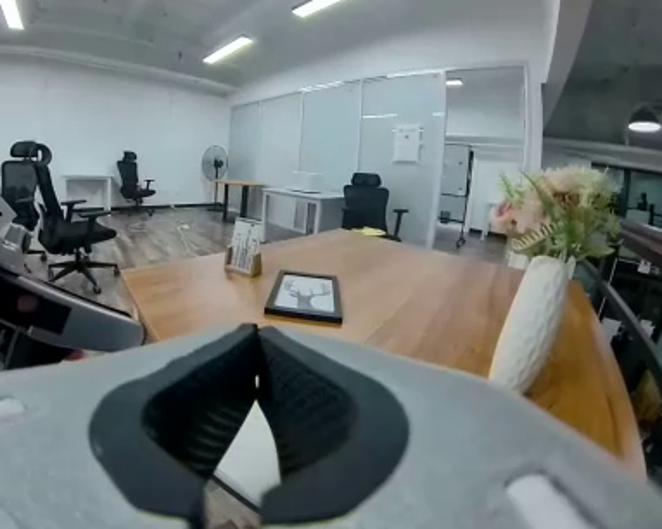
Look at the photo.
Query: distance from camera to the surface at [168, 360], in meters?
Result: In camera coordinates, the surface at [168, 360] has a depth of 0.072 m.
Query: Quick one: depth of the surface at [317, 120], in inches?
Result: In camera coordinates, the surface at [317, 120] has a depth of 149.5 in.
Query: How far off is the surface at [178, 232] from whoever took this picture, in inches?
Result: The surface at [178, 232] is at a depth of 135.0 in.
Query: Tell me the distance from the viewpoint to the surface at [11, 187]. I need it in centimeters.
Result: The distance from the camera to the surface at [11, 187] is 114.8 cm.
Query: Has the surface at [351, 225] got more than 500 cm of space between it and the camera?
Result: No
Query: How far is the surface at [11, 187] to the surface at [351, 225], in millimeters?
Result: Taking depth into account, the surface at [11, 187] and the surface at [351, 225] are 3544 mm apart.
